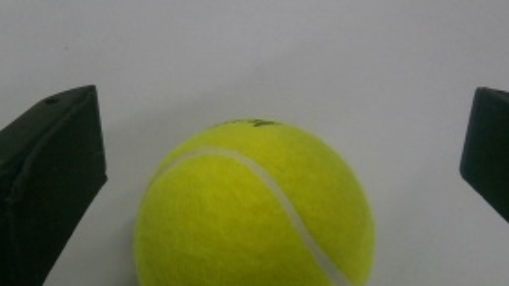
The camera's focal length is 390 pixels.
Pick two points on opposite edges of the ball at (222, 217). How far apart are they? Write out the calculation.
Actual span ≈ 6.2 cm
Endpoints: (138, 217), (372, 217)
Apparent span = 372 − 138 = 234 px
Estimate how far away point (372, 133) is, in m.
0.181
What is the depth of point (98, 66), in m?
0.167
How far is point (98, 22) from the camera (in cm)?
17.6
